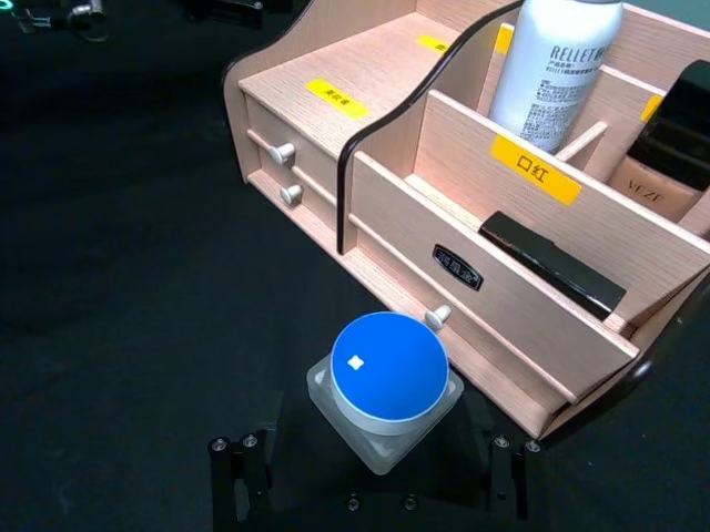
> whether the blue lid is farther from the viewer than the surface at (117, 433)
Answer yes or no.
No.
